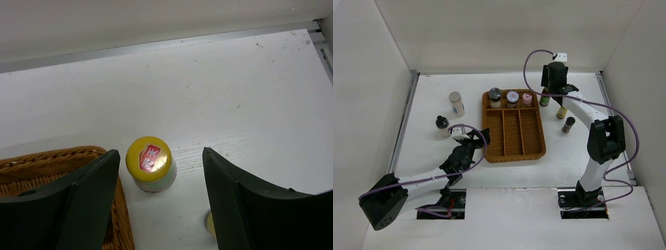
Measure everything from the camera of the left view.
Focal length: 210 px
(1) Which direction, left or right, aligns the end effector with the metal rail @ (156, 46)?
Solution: It's left for the metal rail @ (156, 46).
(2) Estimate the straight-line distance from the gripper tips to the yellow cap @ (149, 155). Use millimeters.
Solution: That's about 9 mm.
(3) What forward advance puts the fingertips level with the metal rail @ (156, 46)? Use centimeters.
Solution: 29.1 cm.
